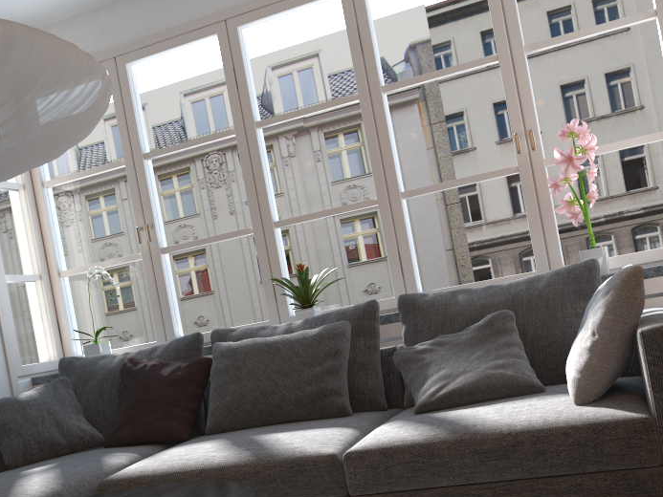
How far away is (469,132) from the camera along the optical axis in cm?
5923

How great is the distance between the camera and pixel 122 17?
4.74m

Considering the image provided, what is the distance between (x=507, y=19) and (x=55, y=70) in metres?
2.54

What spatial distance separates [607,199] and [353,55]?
177ft

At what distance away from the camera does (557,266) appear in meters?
3.98

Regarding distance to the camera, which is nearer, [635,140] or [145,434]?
[145,434]

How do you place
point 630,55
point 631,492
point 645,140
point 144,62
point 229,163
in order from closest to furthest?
point 631,492 < point 645,140 < point 144,62 < point 630,55 < point 229,163

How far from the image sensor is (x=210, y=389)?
362 centimetres

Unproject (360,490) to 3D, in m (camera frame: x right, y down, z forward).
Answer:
(0.09, 0.78, 2.68)

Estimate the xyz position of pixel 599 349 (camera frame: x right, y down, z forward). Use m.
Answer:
(0.83, 0.32, 2.66)

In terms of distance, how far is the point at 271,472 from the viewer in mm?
2770

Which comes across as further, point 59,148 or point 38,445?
point 38,445

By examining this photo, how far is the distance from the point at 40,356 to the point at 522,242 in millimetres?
32946

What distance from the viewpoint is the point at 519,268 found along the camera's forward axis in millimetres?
57784

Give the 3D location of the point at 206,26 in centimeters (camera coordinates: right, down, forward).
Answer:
(-67, -117, 458)

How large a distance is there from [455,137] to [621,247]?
43.6 feet

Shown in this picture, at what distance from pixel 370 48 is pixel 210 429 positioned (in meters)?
2.03

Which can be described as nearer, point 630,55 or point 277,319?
point 277,319

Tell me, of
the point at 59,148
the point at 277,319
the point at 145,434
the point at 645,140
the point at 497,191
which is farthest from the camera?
the point at 497,191

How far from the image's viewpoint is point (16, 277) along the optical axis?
462 cm

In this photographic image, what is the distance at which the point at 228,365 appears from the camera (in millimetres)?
3626

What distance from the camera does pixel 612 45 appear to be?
5497 centimetres

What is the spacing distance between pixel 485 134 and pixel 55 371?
56.0 m
